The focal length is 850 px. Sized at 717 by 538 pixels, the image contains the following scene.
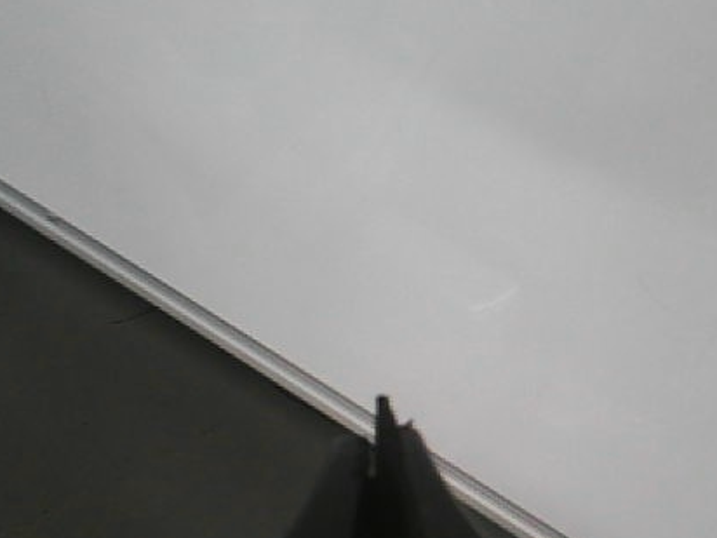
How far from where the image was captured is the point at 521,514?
1.528 ft

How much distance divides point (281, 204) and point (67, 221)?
0.156m

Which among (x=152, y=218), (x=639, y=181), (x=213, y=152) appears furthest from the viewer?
(x=152, y=218)

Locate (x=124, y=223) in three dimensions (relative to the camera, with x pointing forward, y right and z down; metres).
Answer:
(0.503, -0.137, -0.026)

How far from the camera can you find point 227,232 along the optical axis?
1.551ft

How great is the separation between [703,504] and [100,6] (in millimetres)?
392

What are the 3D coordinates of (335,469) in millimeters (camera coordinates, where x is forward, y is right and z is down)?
(101, -3, 24)

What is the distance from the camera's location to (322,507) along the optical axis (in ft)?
0.300

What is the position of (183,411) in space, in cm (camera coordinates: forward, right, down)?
(116.6, -23.7, 19.3)

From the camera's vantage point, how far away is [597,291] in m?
0.395

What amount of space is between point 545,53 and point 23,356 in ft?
3.295

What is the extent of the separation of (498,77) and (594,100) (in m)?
0.042

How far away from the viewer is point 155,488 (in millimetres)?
1126

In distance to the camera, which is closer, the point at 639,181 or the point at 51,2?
the point at 639,181

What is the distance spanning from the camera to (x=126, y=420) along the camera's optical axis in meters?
1.158

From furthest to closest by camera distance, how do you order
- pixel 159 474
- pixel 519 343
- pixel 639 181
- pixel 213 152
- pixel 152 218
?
pixel 159 474
pixel 152 218
pixel 213 152
pixel 519 343
pixel 639 181

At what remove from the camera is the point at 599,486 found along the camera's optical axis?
437 millimetres

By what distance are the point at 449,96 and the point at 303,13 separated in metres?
0.080

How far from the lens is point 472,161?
39.5cm

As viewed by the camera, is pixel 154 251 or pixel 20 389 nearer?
pixel 154 251

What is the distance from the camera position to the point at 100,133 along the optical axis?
482 mm

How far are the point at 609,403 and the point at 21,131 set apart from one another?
0.362m
